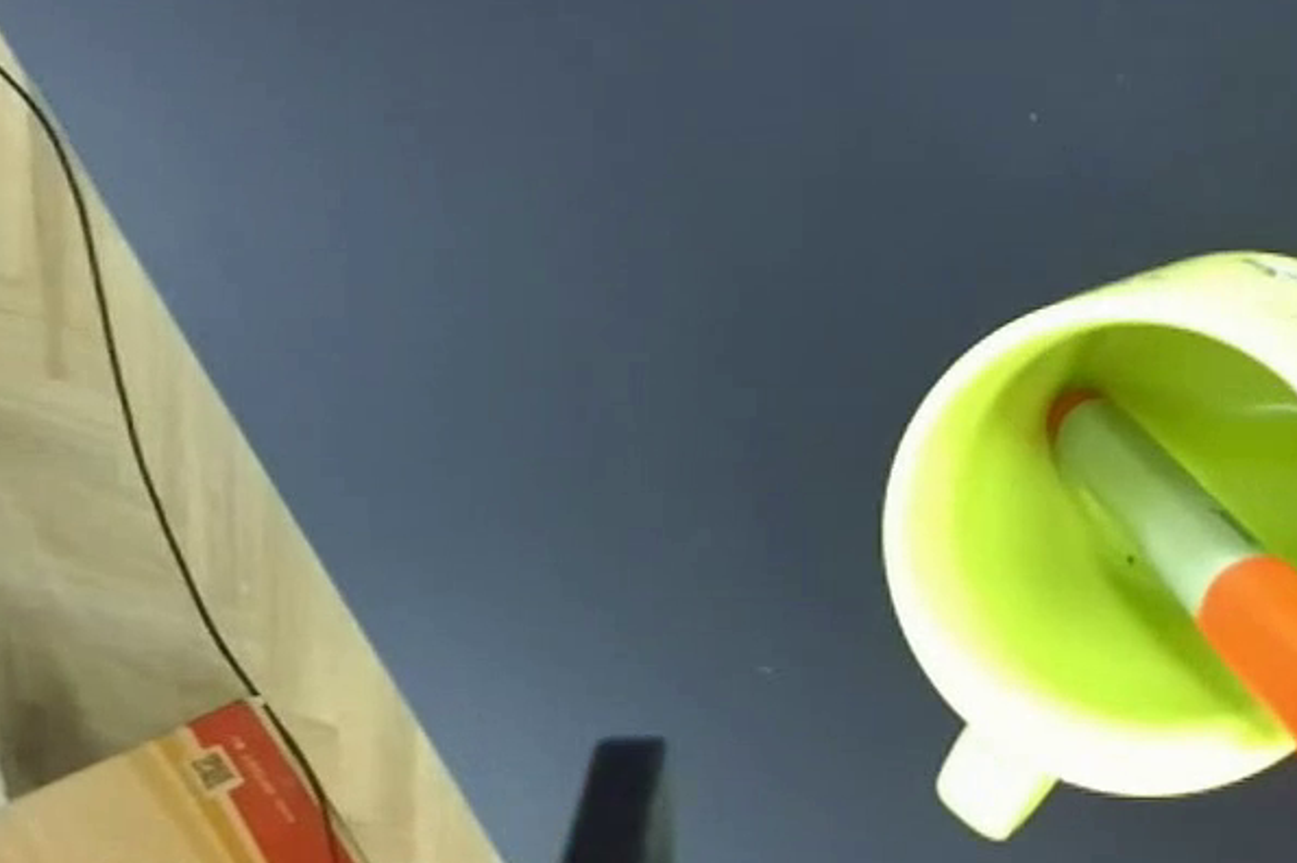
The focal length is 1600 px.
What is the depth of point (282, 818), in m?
1.492
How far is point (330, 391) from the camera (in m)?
0.453
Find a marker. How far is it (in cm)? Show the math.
Position in the image: (1250, 598)
Endpoints: (1201, 634), (1279, 557)
Apparent span = sqrt((1279 - 1201)^2 + (634 - 557)^2) = 110 px
Real span ≈ 1.8 cm
Distance from the camera = focal length * real span / apparent span = 1600 * 1.8 / 110 = 26.2 cm
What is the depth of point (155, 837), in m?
1.402
